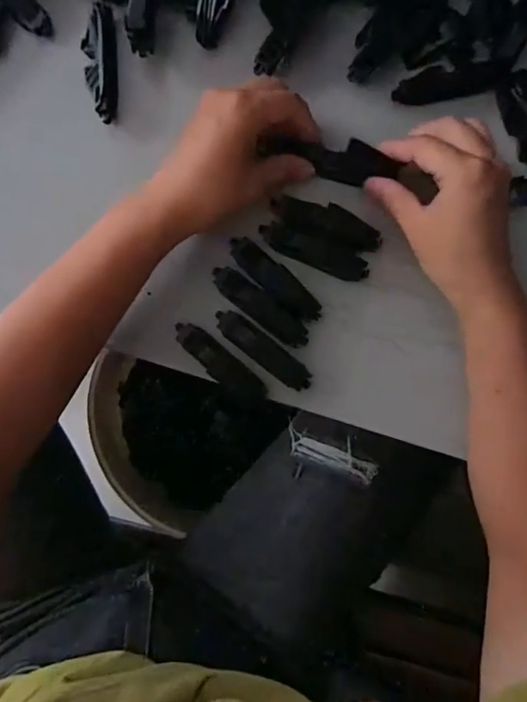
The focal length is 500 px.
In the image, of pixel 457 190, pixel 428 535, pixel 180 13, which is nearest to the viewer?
pixel 457 190

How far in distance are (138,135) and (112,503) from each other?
386 millimetres

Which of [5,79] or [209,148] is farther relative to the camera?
[5,79]

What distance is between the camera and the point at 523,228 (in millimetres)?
366

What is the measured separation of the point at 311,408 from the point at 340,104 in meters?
0.22

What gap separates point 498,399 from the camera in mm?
329

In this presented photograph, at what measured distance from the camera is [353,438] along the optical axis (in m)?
0.48

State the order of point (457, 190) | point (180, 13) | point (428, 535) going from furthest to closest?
point (428, 535), point (180, 13), point (457, 190)

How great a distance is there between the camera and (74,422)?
553 mm

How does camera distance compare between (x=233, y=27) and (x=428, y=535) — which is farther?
(x=428, y=535)

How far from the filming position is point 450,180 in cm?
30.5

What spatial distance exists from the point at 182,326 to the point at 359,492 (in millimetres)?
234

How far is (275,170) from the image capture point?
34.9 cm

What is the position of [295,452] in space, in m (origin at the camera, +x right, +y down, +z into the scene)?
(0.032, 0.101, 0.496)

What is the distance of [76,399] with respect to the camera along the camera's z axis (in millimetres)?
556

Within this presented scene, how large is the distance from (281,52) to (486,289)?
0.715 feet

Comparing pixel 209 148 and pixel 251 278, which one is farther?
pixel 251 278

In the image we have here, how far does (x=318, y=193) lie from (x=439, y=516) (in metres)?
0.30

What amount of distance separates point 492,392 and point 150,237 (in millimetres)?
241

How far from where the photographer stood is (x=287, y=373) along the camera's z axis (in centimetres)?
36.5

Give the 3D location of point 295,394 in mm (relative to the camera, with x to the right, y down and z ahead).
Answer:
(23, 32, 365)

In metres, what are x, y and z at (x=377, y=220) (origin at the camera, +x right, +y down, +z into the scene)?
(0.081, -0.093, 0.358)

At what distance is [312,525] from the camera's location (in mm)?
464
